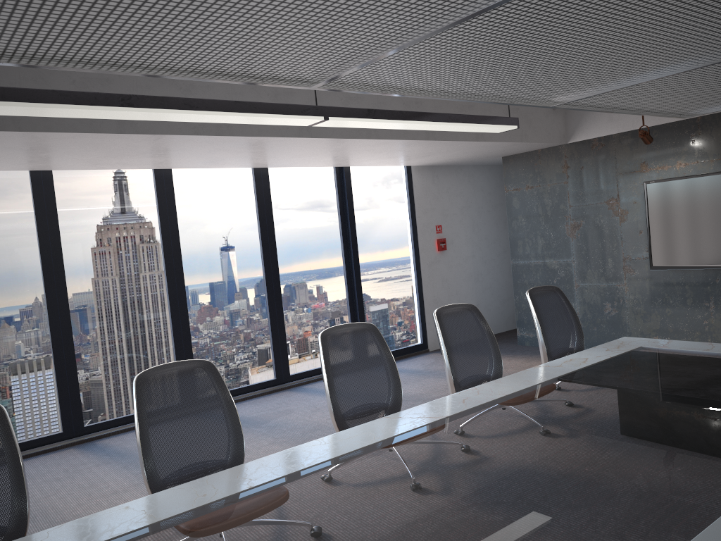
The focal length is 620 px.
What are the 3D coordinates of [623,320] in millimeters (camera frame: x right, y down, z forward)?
(3041, 582, 7219)

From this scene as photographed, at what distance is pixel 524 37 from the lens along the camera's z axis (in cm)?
221

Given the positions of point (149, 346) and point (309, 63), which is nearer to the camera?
point (309, 63)

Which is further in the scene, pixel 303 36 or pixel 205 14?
pixel 303 36

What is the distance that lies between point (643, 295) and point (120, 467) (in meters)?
5.62

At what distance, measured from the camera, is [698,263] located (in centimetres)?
636

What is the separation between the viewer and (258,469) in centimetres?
260

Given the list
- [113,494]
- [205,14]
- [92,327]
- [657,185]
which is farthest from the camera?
[657,185]

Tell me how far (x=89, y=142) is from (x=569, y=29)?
356cm

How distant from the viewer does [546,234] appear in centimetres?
792

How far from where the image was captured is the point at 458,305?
13.6ft

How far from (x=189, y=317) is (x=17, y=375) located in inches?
65.9

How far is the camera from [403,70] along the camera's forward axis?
2492 mm

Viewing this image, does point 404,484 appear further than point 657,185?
No

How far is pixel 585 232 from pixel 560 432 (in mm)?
5250

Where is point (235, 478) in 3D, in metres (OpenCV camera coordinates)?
(-0.50, 0.84, 2.52)

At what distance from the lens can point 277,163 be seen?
6.74m

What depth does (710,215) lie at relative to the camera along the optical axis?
623 centimetres

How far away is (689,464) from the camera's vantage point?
223 centimetres

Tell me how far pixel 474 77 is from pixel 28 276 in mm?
4694

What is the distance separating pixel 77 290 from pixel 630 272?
587 centimetres

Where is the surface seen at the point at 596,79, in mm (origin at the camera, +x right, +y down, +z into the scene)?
(1143, -925, 3020)

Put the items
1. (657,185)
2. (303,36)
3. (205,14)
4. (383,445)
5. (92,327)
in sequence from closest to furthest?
(205,14) → (303,36) → (383,445) → (92,327) → (657,185)
